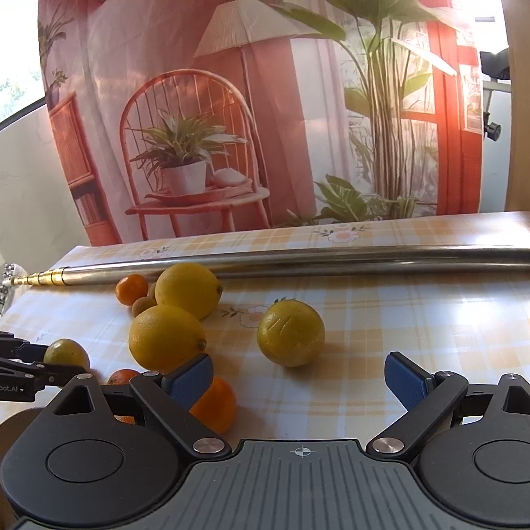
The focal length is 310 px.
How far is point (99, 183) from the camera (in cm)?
77.0
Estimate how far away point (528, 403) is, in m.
0.067
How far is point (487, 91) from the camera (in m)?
0.584
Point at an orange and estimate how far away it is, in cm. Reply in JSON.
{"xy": [133, 285], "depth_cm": 30.3}
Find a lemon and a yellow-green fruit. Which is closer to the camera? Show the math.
Lemon: at (291, 328), depth ≈ 19.7 cm
Yellow-green fruit: at (187, 285), depth ≈ 25.4 cm
Compare the depths: 19.7 < 25.4
Closer: lemon
